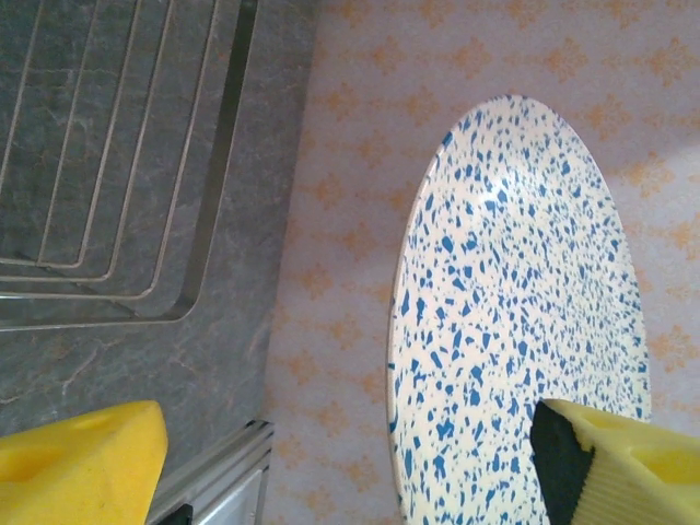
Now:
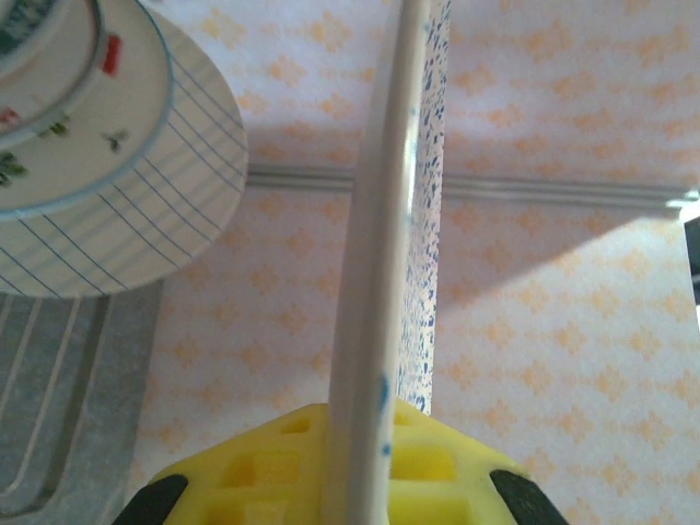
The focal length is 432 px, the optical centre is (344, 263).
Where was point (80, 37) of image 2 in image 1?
out of view
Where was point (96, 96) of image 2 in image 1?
out of view
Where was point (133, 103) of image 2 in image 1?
out of view
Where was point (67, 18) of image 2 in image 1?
out of view
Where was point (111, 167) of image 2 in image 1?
out of view
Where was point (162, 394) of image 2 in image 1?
[303, 237]
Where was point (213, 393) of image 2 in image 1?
[358, 239]
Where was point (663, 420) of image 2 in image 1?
out of view
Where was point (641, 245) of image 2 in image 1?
out of view
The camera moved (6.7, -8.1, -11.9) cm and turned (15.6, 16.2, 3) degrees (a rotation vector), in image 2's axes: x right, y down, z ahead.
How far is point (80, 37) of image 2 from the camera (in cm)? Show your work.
Same point in image 1: out of view, so can't triangulate
Depth by eye ≈ 24.6 cm
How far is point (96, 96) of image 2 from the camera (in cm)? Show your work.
Same point in image 1: out of view, so can't triangulate
Depth by eye ≈ 27.8 cm
